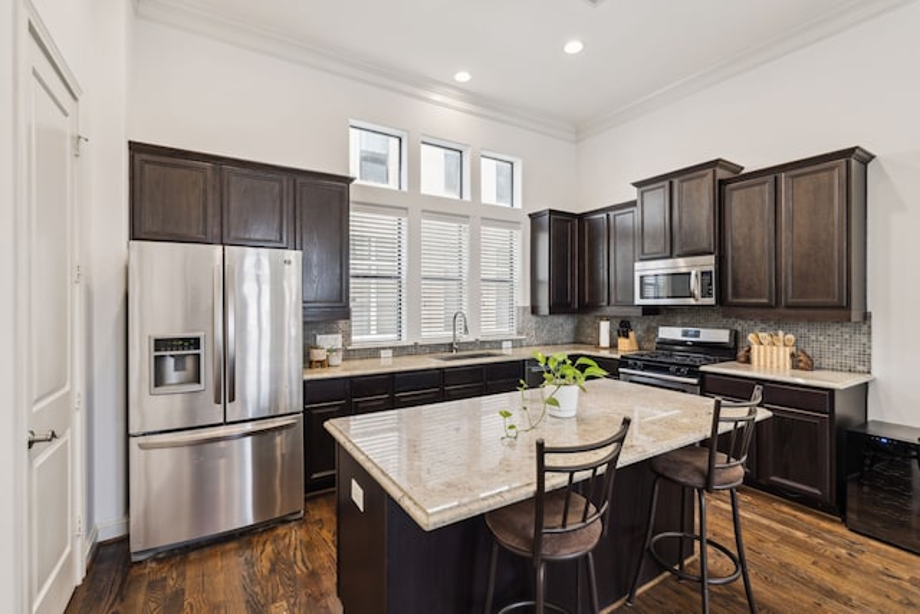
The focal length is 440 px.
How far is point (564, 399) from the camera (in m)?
2.16
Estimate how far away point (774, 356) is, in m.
3.68
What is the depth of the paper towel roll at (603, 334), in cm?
528.1
